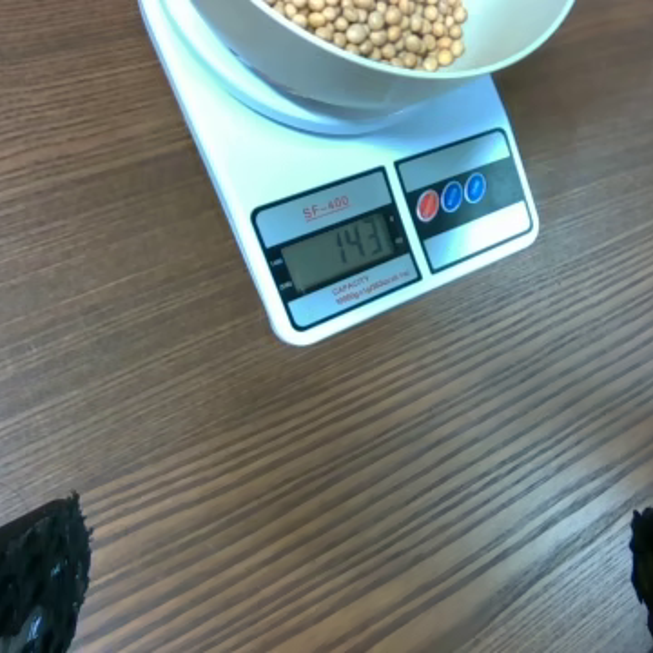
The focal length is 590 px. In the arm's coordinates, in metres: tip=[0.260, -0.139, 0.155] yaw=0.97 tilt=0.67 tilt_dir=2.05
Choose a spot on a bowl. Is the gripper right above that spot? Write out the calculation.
Bowl: pixel (303, 64)
Going straight down, the gripper lands at: (233, 452)
Gap right in the picture ≈ 0.006 m
Gap up in the picture ≈ 0.130 m
Picture right, in the arm's axes = (cos(yaw), sin(yaw)) = (cos(0.97), sin(0.97)) = (0.565, 0.825)
Picture up, in the arm's axes = (-sin(yaw), cos(yaw)) = (-0.825, 0.565)
Move = gap right × picture right + gap up × picture up = 0.006 × (0.565, 0.825) + 0.130 × (-0.825, 0.565) = (-0.104, 0.078) m
New position = tip + move = (0.260, -0.139) + (-0.104, 0.078) = (0.156, -0.061) m
Length of the move = √((-0.104)² + 0.078²) = 0.130 m
Lined up (within 0.02 m)? 0.130 ≥ 0.02, so no
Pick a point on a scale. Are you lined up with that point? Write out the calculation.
Scale: pixel (380, 202)
Going straight down, the gripper lands at: (233, 452)
Gap right in the picture ≈ 0.058 m
Gap up in the picture ≈ 0.113 m
Picture right, in the arm's axes = (cos(yaw), sin(yaw)) = (cos(0.97), sin(0.97)) = (0.565, 0.825)
Picture up, in the arm's axes = (-sin(yaw), cos(yaw)) = (-0.825, 0.565)
Move = gap right × picture right + gap up × picture up = 0.058 × (0.565, 0.825) + 0.113 × (-0.825, 0.565) = (-0.060, 0.112) m
New position = tip + move = (0.260, -0.139) + (-0.060, 0.112) = (0.200, -0.027) m
Length of the move = √((-0.060)² + 0.112²) = 0.127 m
Lined up (within 0.02 m)? 0.127 ≥ 0.02, so no
